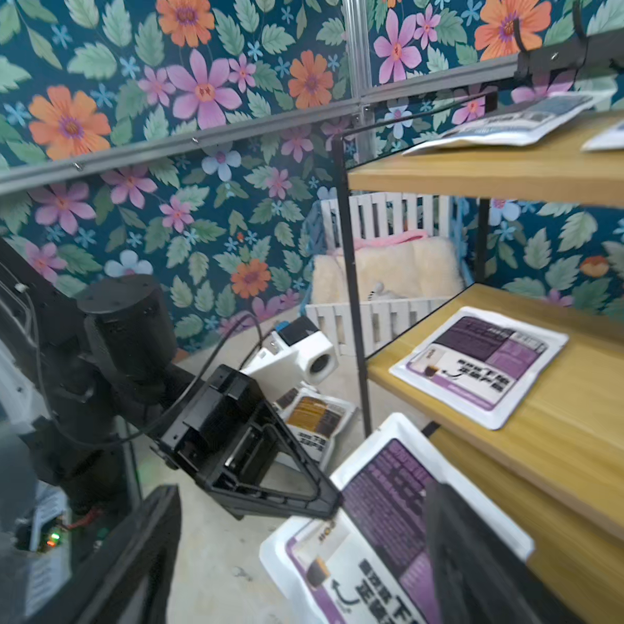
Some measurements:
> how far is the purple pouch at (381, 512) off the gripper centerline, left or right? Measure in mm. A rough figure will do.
Right 50 millimeters
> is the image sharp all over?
no, a bit soft and blurry in places
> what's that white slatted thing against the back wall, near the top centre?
It looks like a small white crib with fluffy cream bedding in it.
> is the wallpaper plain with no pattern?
no, it's floral
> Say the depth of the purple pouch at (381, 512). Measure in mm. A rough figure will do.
201 millimeters
